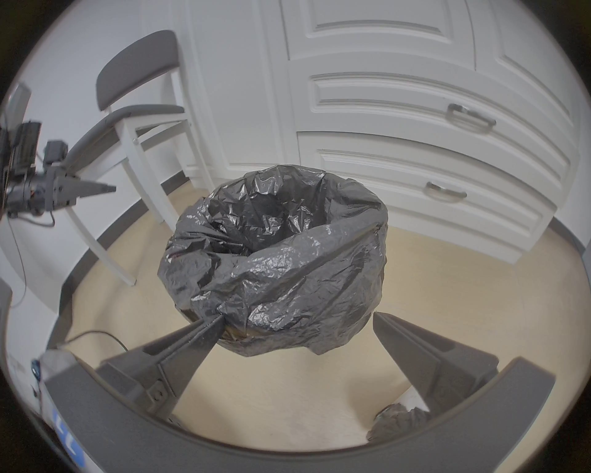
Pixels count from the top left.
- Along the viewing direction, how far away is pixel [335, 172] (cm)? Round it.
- Around 42 cm.
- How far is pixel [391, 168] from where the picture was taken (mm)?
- Around 335 mm.
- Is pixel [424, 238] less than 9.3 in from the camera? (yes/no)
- No.
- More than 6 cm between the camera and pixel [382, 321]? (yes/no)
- Yes.
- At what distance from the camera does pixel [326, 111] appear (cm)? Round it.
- Around 31 cm.
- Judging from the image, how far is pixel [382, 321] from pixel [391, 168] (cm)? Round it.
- Around 38 cm.
